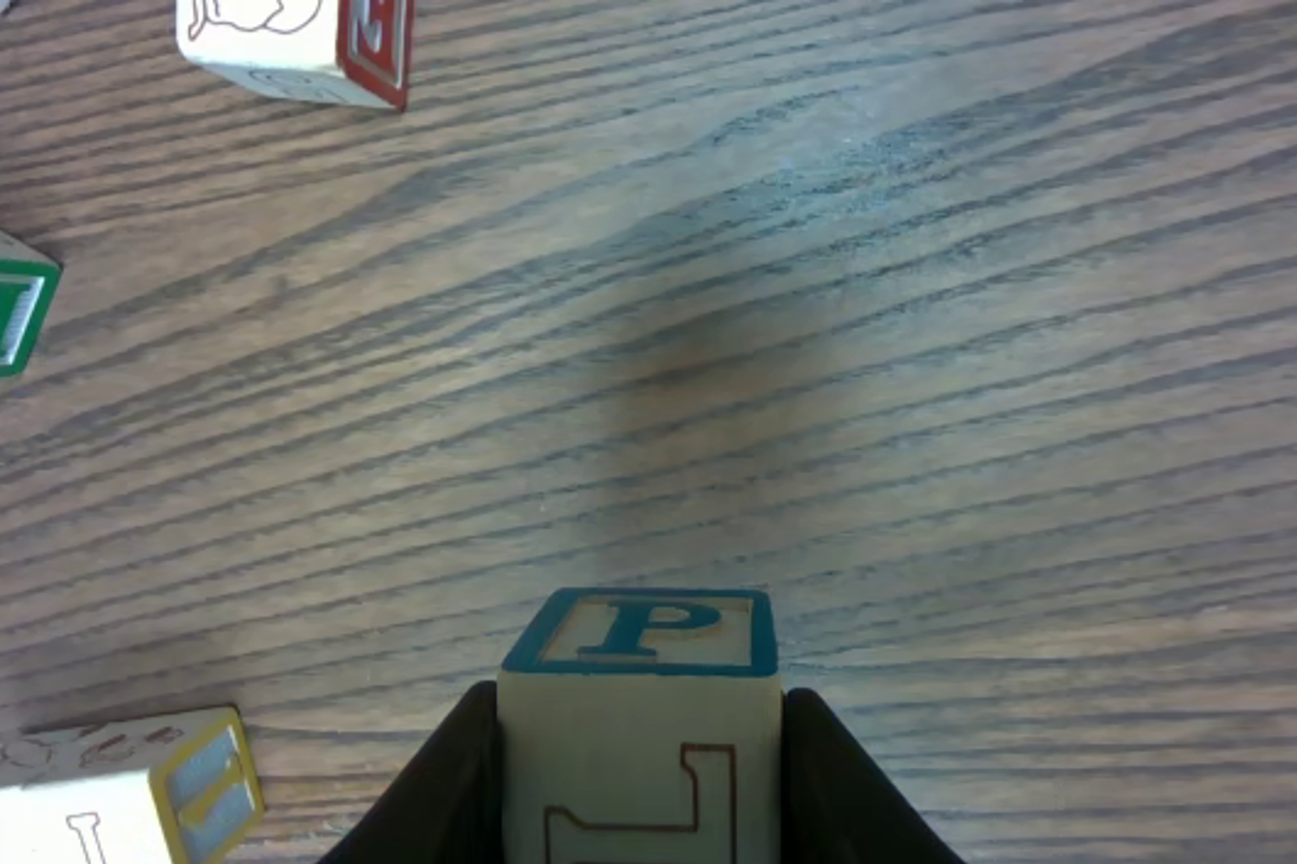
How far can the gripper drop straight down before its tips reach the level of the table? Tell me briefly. I'd estimate 8.3 centimeters.
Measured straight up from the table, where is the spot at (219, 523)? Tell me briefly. It's 0.0 centimeters up.
